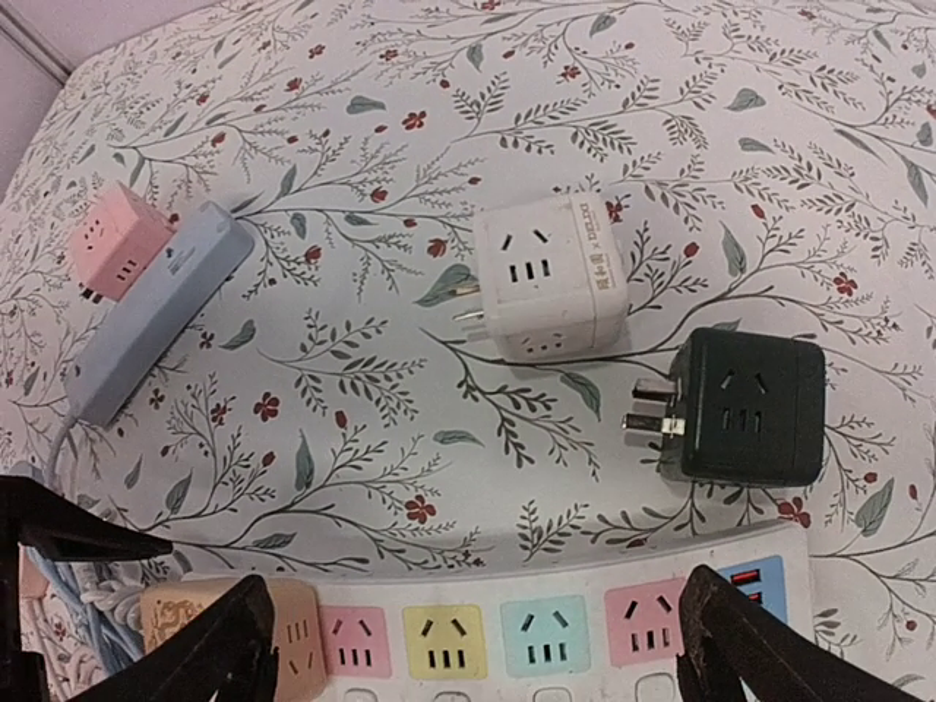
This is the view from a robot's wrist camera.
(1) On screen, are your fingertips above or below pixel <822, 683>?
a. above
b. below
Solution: a.
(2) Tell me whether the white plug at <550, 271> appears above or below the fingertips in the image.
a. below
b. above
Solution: b.
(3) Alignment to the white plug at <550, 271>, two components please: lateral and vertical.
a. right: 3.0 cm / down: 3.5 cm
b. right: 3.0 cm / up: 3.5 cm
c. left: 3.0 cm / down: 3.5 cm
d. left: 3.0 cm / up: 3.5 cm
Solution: b.
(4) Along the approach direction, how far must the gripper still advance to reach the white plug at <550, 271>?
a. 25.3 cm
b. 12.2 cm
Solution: b.
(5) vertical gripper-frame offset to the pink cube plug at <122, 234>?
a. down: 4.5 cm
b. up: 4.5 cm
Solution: b.
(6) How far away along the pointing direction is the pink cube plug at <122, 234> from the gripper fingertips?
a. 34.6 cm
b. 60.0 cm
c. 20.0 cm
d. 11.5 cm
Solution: c.
